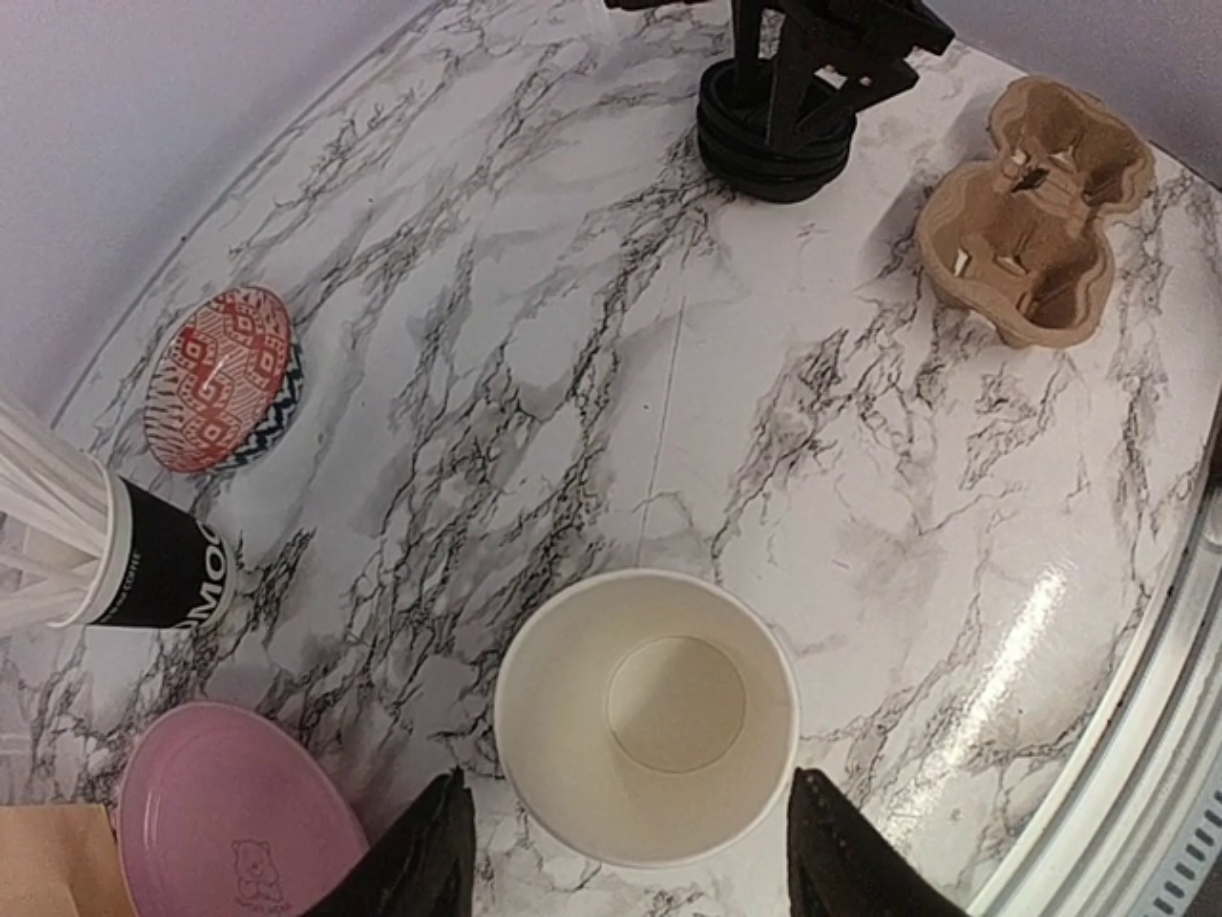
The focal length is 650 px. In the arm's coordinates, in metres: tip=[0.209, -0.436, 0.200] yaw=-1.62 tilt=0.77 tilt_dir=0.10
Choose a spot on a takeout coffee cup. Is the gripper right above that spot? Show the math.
Takeout coffee cup: pixel (646, 696)
Spot straight below the gripper: (691, 729)
Error right in the image ≈ -0.020 m
Error up in the image ≈ 0.016 m
Image right, in the arm's axes = (cos(yaw), sin(yaw)) = (cos(-1.62), sin(-1.62)) = (-0.049, -0.999)
Image up, in the arm's axes = (-sin(yaw), cos(yaw)) = (0.999, -0.049)
Move = error right · image right + error up · image up = -0.020 · (-0.049, -0.999) + 0.016 · (0.999, -0.049) = (0.017, 0.019) m
Target = tip + move = (0.209, -0.436) + (0.017, 0.019) = (0.226, -0.417) m
Length of the move = √(0.017² + 0.019²) = 0.025 m
Lined up (within 0.02 m)? 0.025 ≥ 0.02, so no
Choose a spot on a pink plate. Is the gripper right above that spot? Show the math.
Pink plate: pixel (235, 826)
Spot straight below the gripper: (691, 729)
Error right in the image ≈ -0.252 m
Error up in the image ≈ -0.073 m
Image right, in the arm's axes = (cos(yaw), sin(yaw)) = (cos(-1.62), sin(-1.62)) = (-0.049, -0.999)
Image up, in the arm's axes = (-sin(yaw), cos(yaw)) = (0.999, -0.049)
Move = error right · image right + error up · image up = -0.252 · (-0.049, -0.999) + (-0.073) · (0.999, -0.049) = (-0.061, 0.255) m
Target = tip + move = (0.209, -0.436) + (-0.061, 0.255) = (0.148, -0.181) m
Length of the move = √((-0.061)² + 0.255²) = 0.262 m
Lined up (within 0.02 m)? 0.262 ≥ 0.02, so no
